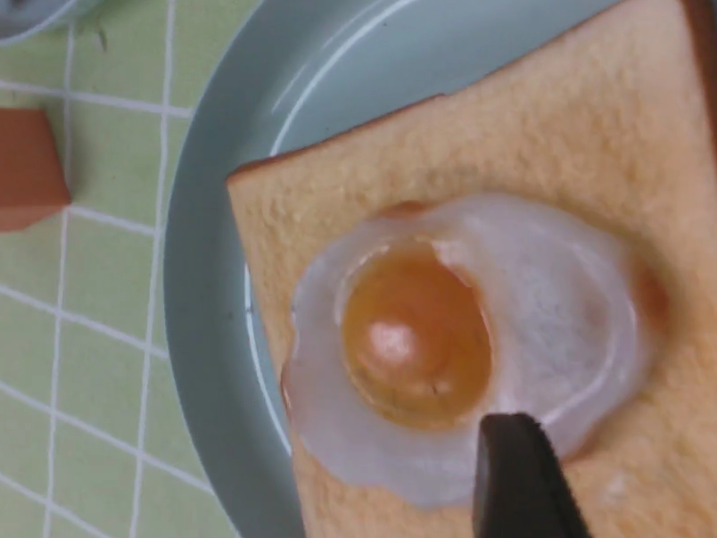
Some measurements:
<question>How far is point (141, 440) beyond point (531, 489) as seen from the camera in centimeters?</question>
<answer>Looks like 18.5 cm.</answer>
<question>Give the depth of point (175, 480) relative to the camera. Give it in centimeters.</question>
<answer>Point (175, 480) sits about 27.1 cm away.</answer>
<question>In terms of distance to the camera, which is greater: point (633, 342) or point (210, 434)?</question>
<answer>Point (210, 434) is further away.</answer>
<question>Say whether point (446, 167) is located less than 23 cm from the camera that shot this.</question>
<answer>Yes.</answer>
<question>From the camera, how far is point (560, 324) in centimeters?</question>
<answer>The depth is 16.1 cm.</answer>
<question>Find the real distance, not the image one, between point (633, 342) and point (446, 167). Give it in centimeters.</question>
<answer>Roughly 5.3 cm.</answer>
